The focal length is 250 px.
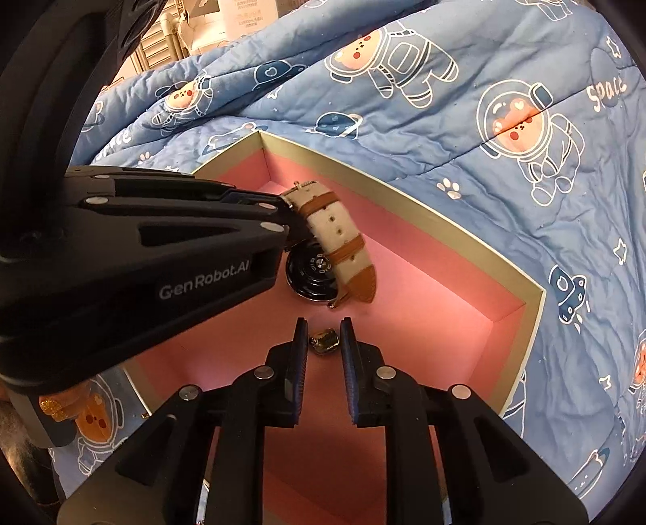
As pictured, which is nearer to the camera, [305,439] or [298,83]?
[305,439]

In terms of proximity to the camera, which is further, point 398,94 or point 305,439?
point 398,94

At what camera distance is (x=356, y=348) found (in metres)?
0.09

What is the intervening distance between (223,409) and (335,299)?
3.12 inches

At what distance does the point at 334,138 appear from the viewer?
206mm

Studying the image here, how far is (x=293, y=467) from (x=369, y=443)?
1.61 inches

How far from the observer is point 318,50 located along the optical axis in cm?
18.7

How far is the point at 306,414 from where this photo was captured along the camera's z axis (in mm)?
108

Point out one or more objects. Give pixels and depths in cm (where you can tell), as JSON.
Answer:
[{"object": "pink box", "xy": [424, 259], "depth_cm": 13.3}, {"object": "gold ring", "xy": [324, 341]}]

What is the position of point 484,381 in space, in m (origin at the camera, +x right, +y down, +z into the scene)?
(0.078, 0.058, 0.091)

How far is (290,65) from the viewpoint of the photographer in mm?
195

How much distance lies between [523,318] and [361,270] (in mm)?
85

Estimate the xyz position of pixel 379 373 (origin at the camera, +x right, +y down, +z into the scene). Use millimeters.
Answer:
(19, 37, 75)

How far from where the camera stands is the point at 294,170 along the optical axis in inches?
6.26

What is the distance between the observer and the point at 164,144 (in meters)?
0.23

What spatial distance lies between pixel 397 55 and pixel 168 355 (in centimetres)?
26.5

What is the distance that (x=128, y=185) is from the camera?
6.6 cm

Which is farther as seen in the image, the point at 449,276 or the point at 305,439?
the point at 449,276
